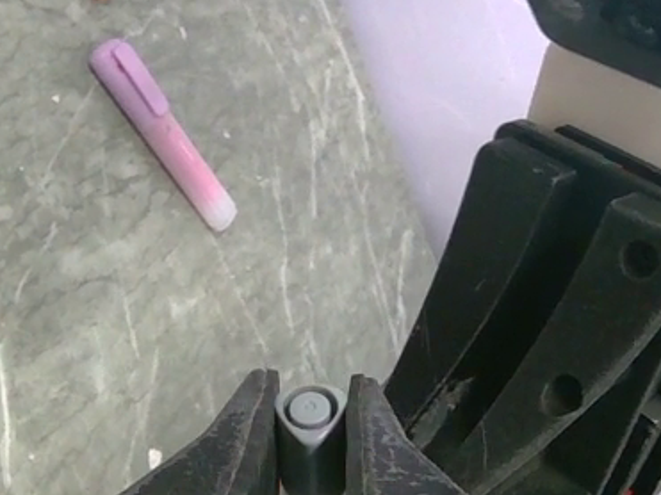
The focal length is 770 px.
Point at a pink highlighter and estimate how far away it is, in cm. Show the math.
Position in the image: (118, 68)
Endpoints: (102, 45), (230, 224)
Span in pixels = sqrt((230 - 102)**2 + (224 - 45)**2) = 220 px
Physical span ~ 11.7 cm
Distance from the camera = focal length * physical span / span in pixels = 770 * 11.7 / 220 = 41.0 cm
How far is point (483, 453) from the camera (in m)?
0.169
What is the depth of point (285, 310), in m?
0.502
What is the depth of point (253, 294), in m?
0.475
